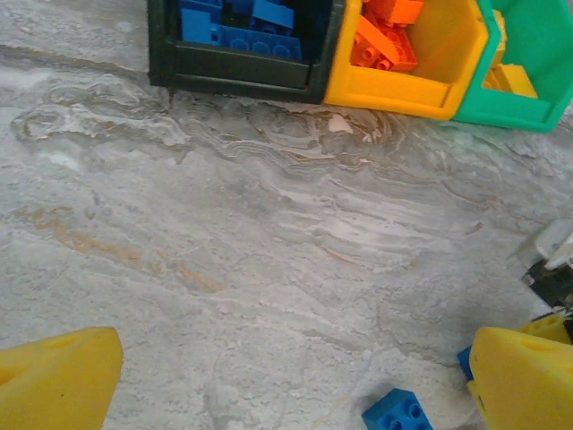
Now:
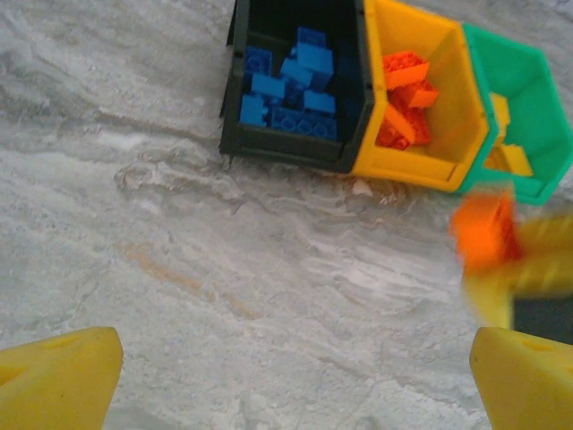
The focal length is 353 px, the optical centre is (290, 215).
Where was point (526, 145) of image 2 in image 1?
[527, 64]
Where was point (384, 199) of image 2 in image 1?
[367, 136]
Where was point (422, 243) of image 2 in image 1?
[416, 185]
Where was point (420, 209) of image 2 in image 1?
[410, 146]
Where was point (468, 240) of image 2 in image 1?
moved
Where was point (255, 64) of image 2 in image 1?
out of view
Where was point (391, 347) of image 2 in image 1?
[389, 309]
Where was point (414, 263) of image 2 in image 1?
[409, 209]
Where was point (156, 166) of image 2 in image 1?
[70, 108]
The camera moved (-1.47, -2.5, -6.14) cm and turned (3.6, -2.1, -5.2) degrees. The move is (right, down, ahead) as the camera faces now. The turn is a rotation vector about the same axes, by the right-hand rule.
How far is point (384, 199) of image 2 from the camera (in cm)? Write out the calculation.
In image 1: (367, 136)
Lens distortion: small
Without the rotation = (367, 136) rotated by (-3.6, 2.1, 5.2) degrees = (386, 166)
Disparity in y = 166 − 199 = -33 px
Pixels from centre = 166 − 215 = -49 px
Depth = (focal length × move down − pixels from centre × move ahead) ÷ disparity = (353 × (-2.5) − (-49) × (-6.14)) ÷ (-33) = (-882.5 − 300.86) ÷ (-33) = -1183.36 ÷ (-33) = 35.9 cm
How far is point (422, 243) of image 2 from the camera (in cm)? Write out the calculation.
In image 1: (416, 185)
Lens distortion: small
Without the rotation = (416, 185) rotated by (-3.6, 2.1, 5.2) degrees = (432, 219)
Disparity in y = 219 − 243 = -24 px
Pixels from centre = 219 − 215 = 4 px
Depth = (focal length × move down − pixels from centre × move ahead) ÷ disparity = (353 × (-2.5) − 4 × (-6.14)) ÷ (-24) = (-882.5 − (-24.56)) ÷ (-24) = -857.94 ÷ (-24) = 35.7 cm
